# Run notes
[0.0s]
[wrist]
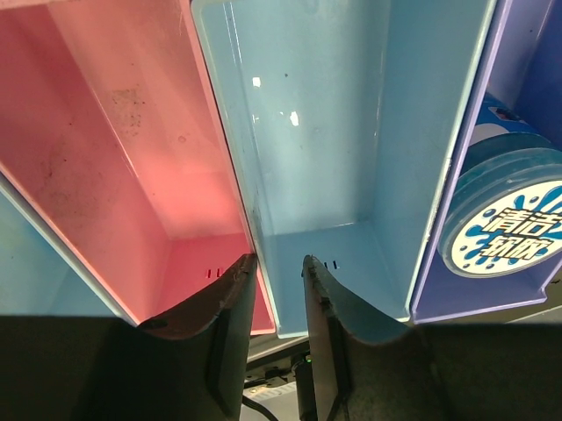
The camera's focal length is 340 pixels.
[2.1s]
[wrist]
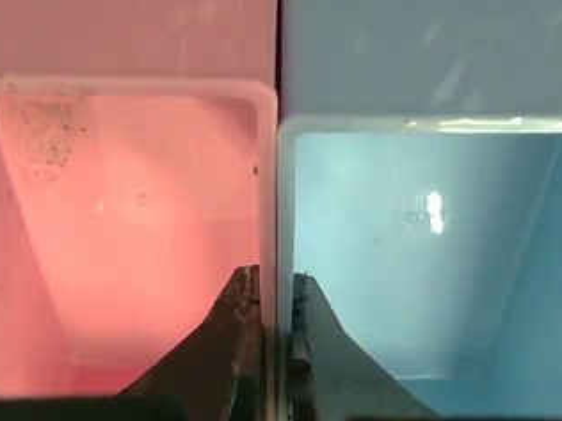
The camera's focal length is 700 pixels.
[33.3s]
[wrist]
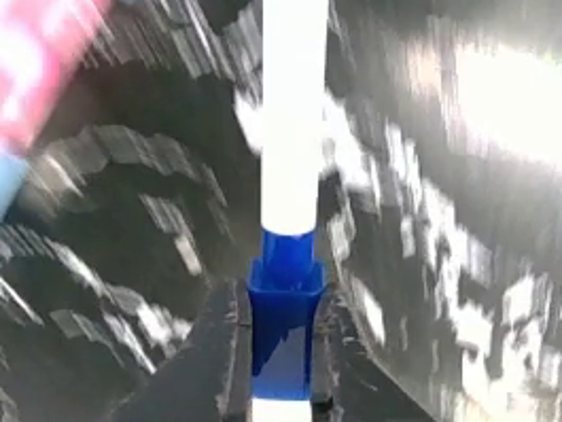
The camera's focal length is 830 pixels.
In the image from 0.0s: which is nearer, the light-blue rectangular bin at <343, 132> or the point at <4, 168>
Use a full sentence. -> Depth-wise, of the light-blue rectangular bin at <343, 132> and the point at <4, 168>, the nearer is the point at <4, 168>.
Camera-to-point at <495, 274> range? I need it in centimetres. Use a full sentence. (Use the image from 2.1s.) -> By my estimate, the point at <495, 274> is 19.9 centimeters from the camera.
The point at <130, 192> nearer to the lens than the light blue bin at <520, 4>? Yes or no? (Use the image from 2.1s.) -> No
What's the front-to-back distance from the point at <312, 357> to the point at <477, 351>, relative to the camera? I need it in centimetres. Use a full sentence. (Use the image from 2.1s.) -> Relative to the point at <312, 357>, the point at <477, 351> is further back by 13.0 centimeters.
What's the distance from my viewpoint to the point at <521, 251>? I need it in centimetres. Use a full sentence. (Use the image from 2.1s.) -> The distance from the camera to the point at <521, 251> is 19.1 centimeters.
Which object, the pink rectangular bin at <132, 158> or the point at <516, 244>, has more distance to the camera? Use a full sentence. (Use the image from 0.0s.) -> For the pink rectangular bin at <132, 158> versus the point at <516, 244>, the deeper object is the pink rectangular bin at <132, 158>.
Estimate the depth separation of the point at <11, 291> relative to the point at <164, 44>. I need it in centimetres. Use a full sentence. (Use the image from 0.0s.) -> Compared with the point at <164, 44>, the point at <11, 291> is farther from the lens by 4.1 centimeters.
